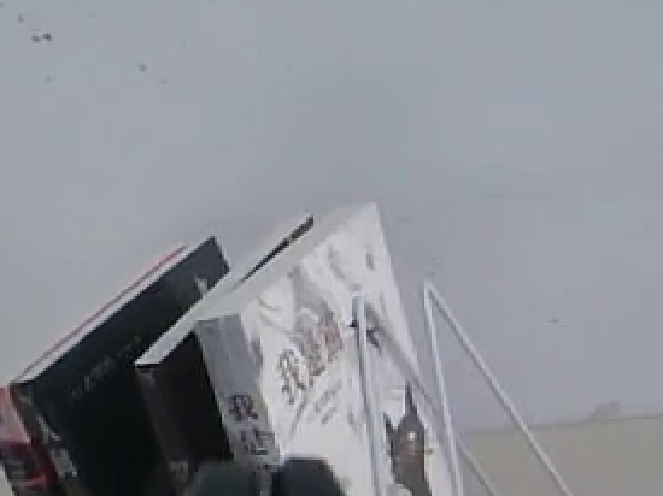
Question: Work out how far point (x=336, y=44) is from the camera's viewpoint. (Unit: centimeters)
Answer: About 68.6 cm.

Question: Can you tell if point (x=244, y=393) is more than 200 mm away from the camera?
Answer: Yes

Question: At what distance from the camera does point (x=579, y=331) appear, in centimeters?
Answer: Looks like 69.9 cm.

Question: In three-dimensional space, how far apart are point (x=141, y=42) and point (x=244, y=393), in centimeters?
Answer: Straight line: 39.9 cm.

